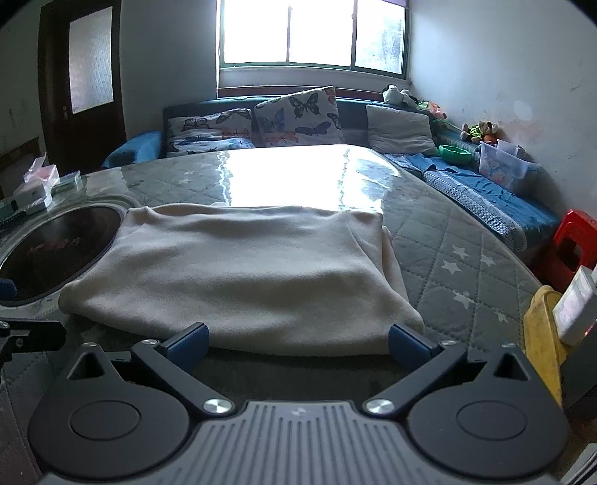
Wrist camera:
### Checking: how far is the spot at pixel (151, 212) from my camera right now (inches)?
10.8 inches.

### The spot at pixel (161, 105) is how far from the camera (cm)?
170.4 centimetres.

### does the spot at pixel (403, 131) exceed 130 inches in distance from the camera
No.

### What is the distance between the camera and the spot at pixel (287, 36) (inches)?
84.1 inches.

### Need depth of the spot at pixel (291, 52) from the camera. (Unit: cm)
225.8 centimetres.

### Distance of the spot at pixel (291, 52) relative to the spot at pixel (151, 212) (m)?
2.861 metres.

